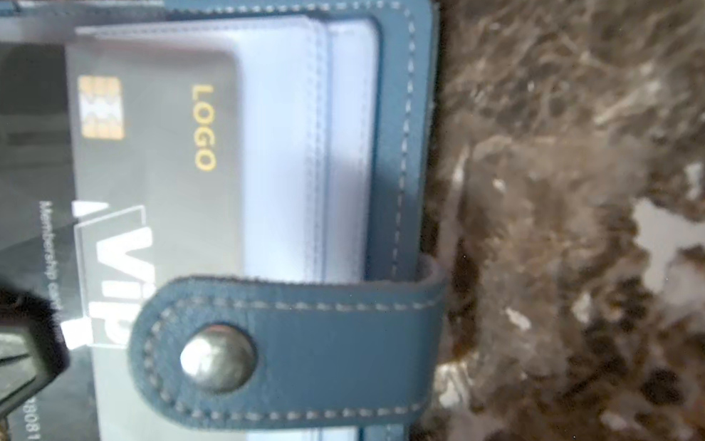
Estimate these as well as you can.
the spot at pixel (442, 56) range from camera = 79 mm
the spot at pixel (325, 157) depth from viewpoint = 83 mm
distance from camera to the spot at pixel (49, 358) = 106 mm
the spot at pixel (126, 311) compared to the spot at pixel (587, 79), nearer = the spot at pixel (587, 79)
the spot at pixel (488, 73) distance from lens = 76 mm
